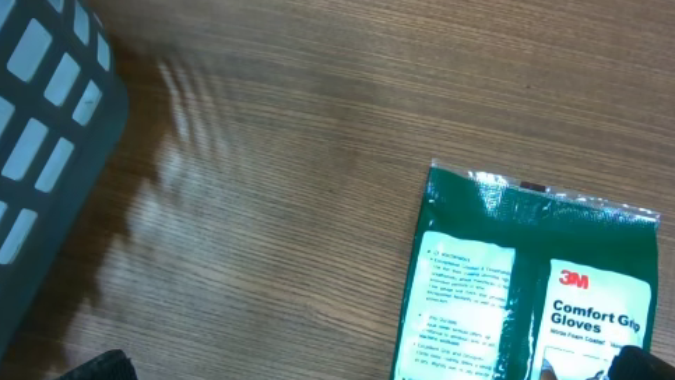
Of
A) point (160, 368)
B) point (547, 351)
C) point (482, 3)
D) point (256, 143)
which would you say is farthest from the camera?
point (482, 3)

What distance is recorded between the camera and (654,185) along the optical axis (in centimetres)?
26.3

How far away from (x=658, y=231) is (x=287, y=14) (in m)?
0.271

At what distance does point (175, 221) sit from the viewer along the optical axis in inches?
10.70

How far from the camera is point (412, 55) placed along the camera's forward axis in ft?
0.974

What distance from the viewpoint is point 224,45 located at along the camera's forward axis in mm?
306

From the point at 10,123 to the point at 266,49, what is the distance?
15.3cm

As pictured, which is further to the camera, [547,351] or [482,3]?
[482,3]

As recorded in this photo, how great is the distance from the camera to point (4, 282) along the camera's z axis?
22.5 centimetres

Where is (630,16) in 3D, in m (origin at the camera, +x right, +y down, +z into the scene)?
(0.200, -0.119, 0.298)

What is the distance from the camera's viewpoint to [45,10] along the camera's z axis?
0.639ft

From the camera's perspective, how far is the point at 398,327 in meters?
0.238

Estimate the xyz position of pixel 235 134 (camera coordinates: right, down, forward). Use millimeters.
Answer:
(-62, -33, 286)

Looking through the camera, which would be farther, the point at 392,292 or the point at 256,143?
the point at 256,143

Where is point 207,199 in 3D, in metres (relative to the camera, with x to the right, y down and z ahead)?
(-0.076, 0.006, 0.275)

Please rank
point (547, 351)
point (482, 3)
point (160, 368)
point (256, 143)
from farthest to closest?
point (482, 3)
point (256, 143)
point (160, 368)
point (547, 351)

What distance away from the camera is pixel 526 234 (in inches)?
9.73

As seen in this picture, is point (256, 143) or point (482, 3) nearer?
point (256, 143)

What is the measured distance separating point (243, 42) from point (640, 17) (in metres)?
0.268

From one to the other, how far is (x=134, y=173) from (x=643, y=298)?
0.984 feet

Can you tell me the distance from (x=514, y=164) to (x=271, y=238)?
153 mm

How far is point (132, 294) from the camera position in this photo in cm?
26.1

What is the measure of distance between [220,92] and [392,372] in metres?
0.197
